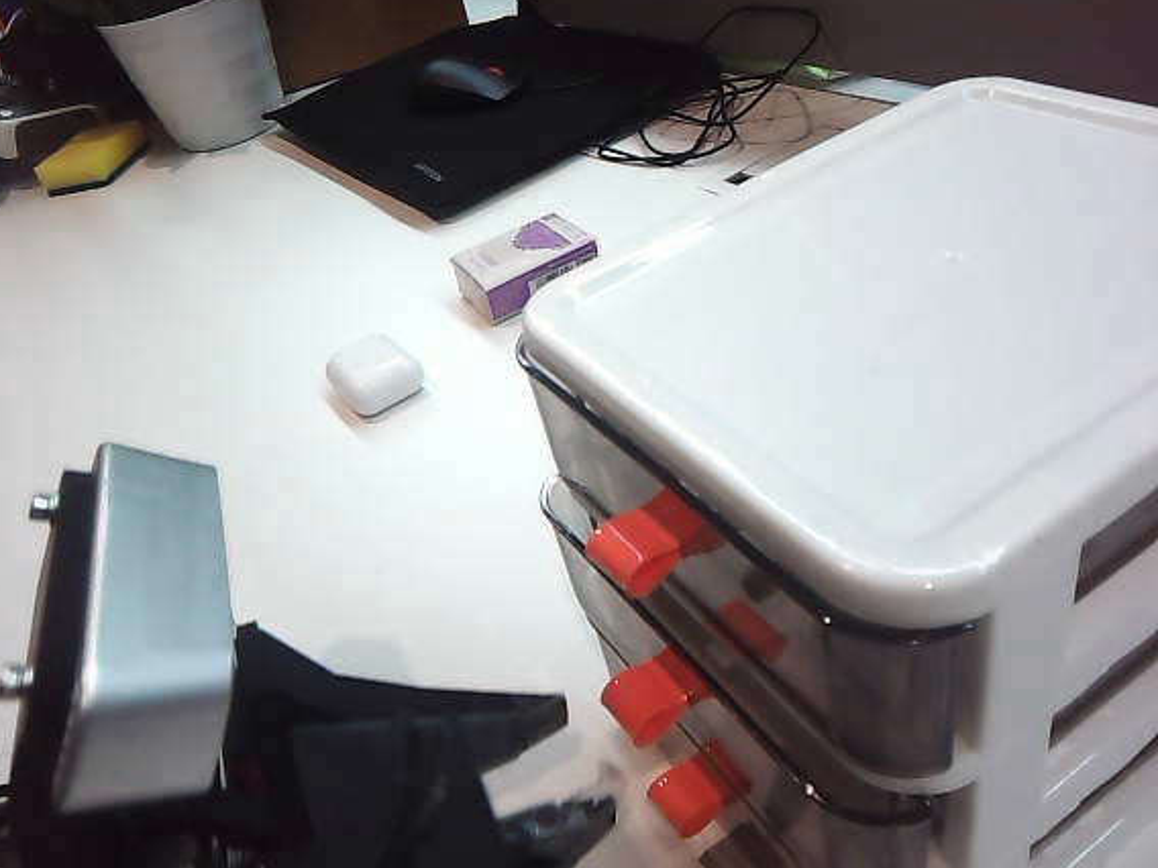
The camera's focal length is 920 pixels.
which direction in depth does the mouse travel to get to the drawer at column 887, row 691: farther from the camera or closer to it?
closer
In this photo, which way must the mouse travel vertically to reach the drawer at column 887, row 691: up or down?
down
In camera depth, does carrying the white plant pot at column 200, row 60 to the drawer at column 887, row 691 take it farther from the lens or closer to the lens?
closer
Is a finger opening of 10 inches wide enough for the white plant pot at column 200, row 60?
yep
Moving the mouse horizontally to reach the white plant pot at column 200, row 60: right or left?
left
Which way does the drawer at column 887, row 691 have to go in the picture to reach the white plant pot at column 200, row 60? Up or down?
up
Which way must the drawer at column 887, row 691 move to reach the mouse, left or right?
left
